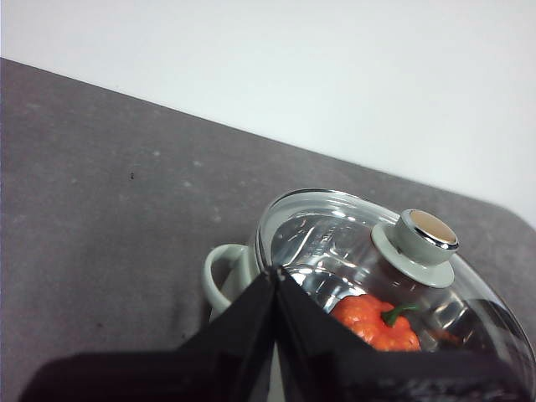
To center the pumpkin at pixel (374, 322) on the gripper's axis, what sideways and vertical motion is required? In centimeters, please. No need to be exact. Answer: 8 cm right, 13 cm down
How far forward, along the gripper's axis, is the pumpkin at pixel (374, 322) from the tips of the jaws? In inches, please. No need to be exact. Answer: 6 in
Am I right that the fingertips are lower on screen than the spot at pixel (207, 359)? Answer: no
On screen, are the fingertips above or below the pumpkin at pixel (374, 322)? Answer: above
